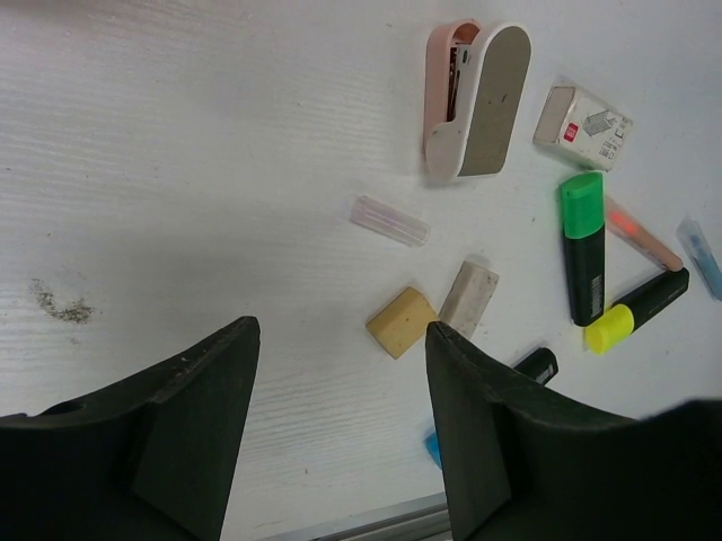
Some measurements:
the small translucent plastic tube located at column 372, row 214 ahead of fingertips along the gripper's axis = 7.2 cm
the green highlighter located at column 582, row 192 ahead of fingertips along the gripper's axis = 11.1 cm
the small white box located at column 580, row 129 ahead of fingertips along the gripper's axis = 12.3 cm
the small white box located at column 580, row 129 left-right relation to gripper = Right
the small translucent plastic tube located at column 372, row 214 L/R of the fingertips = Right
